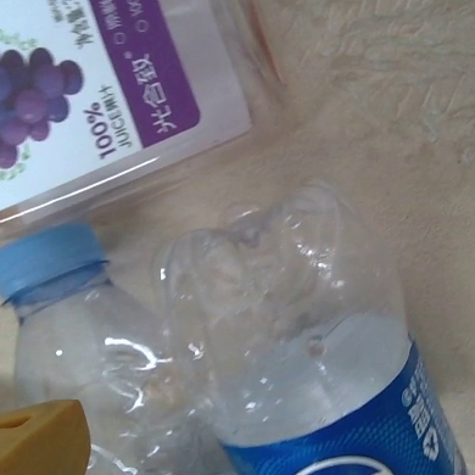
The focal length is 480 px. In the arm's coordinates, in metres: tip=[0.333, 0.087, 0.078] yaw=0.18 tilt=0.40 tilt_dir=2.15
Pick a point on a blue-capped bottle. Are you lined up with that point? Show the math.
Blue-capped bottle: at (66, 327)
Spot straight below the gripper: (302, 410)
Offset right in the image ≈ -0.074 m
Offset up in the image ≈ 0.008 m
Image right, in the arm's axes = (cos(yaw), sin(yaw)) = (cos(0.18), sin(0.18)) = (0.984, 0.179)
Image up, in the arm's axes = (-sin(yaw), cos(yaw)) = (-0.179, 0.984)
Move = offset right × image right + offset up × image up = -0.074 × (0.984, 0.179) + 0.008 × (-0.179, 0.984) = (-0.074, -0.005) m
Goal = tip + move = (0.333, 0.087) + (-0.074, -0.005) = (0.259, 0.082) m
Length of the move = √((-0.074)² + (-0.005)²) = 0.074 m
Lined up (within 0.02 m)? 0.074 ≥ 0.02, so no
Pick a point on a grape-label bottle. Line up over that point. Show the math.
Grape-label bottle: at (55, 95)
Spot straight below the gripper: (302, 410)
Offset right in the image ≈ -0.067 m
Offset up in the image ≈ 0.071 m
Image right, in the arm's axes = (cos(yaw), sin(yaw)) = (cos(0.18), sin(0.18)) = (0.984, 0.179)
Image up, in the arm's axes = (-sin(yaw), cos(yaw)) = (-0.179, 0.984)
Move = offset right × image right + offset up × image up = -0.067 × (0.984, 0.179) + 0.071 × (-0.179, 0.984) = (-0.079, 0.058) m
Goal = tip + move = (0.333, 0.087) + (-0.079, 0.058) = (0.254, 0.145) m
Length of the move = √((-0.079)² + 0.058²) = 0.098 m
Lined up before the move (within 0.02 m)? 0.098 ≥ 0.02, so no
